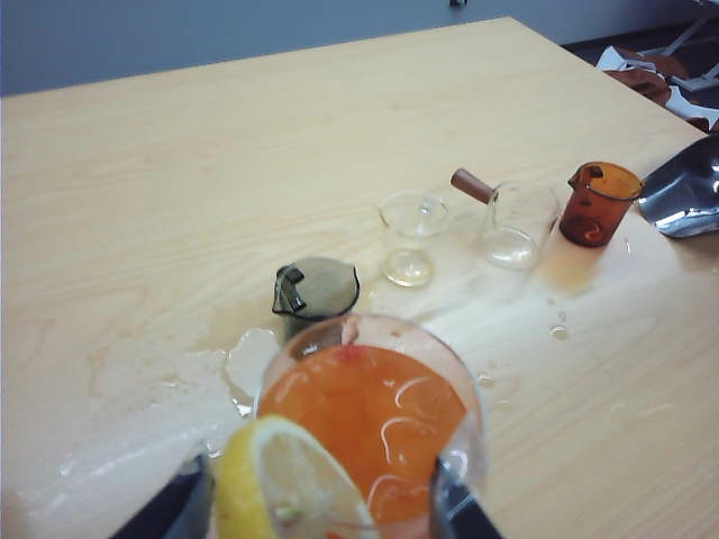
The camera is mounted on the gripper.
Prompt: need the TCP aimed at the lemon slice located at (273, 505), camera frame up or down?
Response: down

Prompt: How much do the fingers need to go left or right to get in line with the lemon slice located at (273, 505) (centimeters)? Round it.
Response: left: 1

